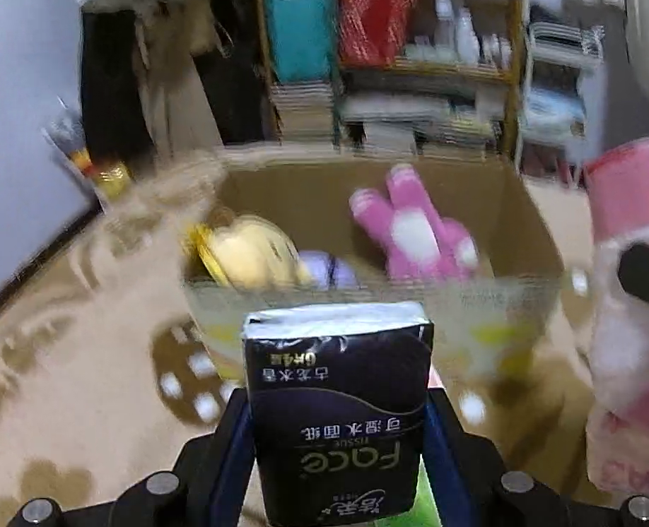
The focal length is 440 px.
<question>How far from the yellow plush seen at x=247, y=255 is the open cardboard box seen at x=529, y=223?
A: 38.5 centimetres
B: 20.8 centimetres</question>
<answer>B</answer>
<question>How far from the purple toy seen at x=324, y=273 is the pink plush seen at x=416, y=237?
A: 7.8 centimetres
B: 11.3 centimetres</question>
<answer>A</answer>
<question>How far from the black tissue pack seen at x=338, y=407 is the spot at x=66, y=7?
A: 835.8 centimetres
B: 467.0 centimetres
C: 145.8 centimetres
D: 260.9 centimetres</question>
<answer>C</answer>
